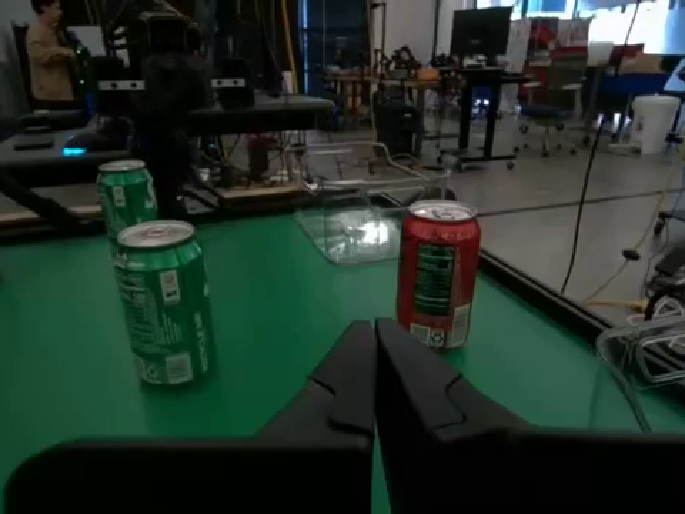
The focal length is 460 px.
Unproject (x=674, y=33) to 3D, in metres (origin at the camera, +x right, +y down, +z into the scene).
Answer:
(3.084, -2.082, 4.485)

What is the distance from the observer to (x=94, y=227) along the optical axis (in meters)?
0.668

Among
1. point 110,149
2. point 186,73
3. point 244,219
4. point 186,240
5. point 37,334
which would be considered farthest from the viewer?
point 110,149

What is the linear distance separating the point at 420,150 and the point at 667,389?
424.2cm

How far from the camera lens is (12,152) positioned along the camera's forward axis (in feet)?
3.072

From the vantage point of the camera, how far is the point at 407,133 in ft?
14.172

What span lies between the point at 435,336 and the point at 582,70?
476.5cm

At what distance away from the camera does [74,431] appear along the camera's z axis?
1.017 ft

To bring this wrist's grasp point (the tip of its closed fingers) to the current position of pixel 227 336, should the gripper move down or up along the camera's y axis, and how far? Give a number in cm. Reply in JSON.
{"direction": "down", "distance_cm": 5.5}

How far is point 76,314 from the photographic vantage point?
45.7 cm

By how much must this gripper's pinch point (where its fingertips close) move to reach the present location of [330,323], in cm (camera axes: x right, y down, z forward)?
(-1.7, 4.5, 34.1)

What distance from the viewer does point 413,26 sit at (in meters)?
4.505

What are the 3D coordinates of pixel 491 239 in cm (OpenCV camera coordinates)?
(89.1, -10.6, 284.3)

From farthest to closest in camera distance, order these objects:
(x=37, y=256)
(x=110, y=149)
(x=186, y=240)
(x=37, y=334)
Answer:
(x=110, y=149), (x=37, y=256), (x=37, y=334), (x=186, y=240)

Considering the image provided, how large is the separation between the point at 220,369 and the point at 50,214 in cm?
43.7

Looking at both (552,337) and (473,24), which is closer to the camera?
(552,337)

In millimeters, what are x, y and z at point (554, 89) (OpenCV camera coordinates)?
(1921, -1525, 4321)

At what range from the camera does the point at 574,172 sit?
4242 millimetres

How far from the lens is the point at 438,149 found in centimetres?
446.9

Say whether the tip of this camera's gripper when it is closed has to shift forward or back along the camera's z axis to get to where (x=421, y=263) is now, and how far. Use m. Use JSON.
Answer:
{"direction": "forward", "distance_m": 0.263}

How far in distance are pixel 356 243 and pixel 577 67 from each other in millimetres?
4516

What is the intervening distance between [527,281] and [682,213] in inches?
119.75

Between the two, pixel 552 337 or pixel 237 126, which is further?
pixel 237 126

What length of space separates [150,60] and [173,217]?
25.8 centimetres

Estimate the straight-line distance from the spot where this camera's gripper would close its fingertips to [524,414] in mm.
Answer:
280

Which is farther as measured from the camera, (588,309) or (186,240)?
(588,309)

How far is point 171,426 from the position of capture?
0.319 m
